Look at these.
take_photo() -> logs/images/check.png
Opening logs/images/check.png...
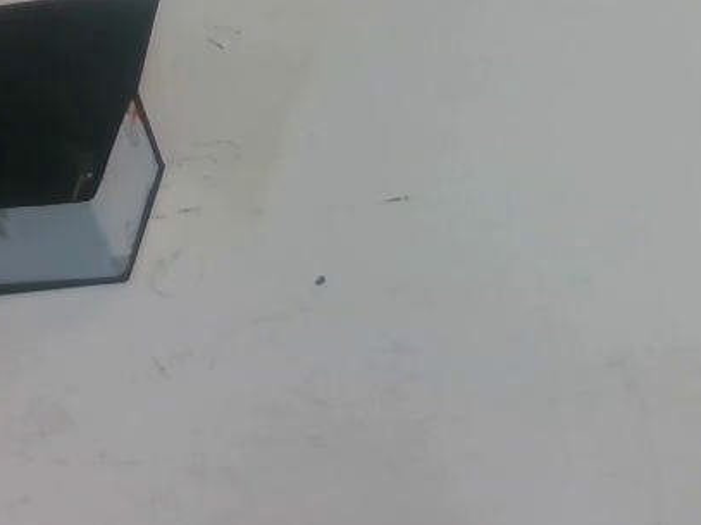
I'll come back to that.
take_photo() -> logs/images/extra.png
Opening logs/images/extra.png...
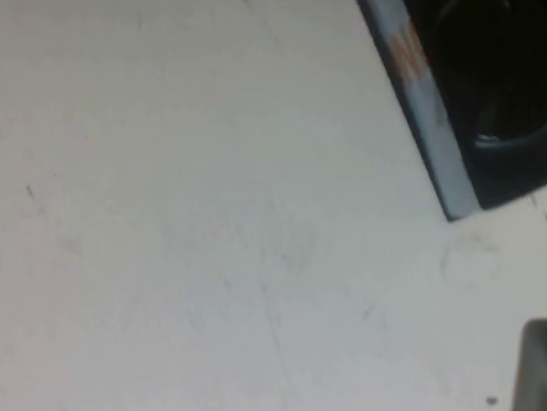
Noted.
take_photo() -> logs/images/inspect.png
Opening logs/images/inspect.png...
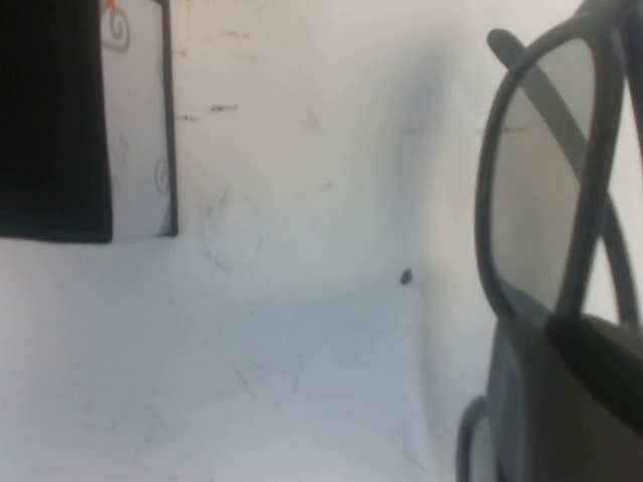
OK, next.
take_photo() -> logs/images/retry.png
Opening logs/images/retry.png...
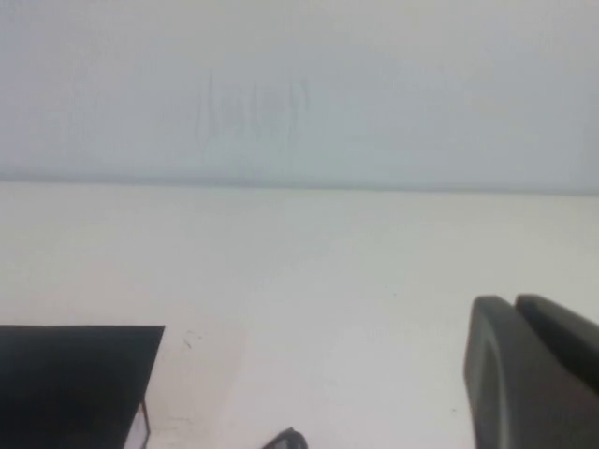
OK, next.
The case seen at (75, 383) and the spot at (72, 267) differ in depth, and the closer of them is the case seen at (75, 383).
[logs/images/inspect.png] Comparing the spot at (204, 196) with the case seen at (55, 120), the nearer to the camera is the case seen at (55, 120).
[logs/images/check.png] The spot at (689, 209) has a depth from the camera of 36 cm.
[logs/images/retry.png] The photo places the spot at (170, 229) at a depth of 67 cm.
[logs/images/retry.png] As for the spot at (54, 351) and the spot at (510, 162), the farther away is the spot at (510, 162).
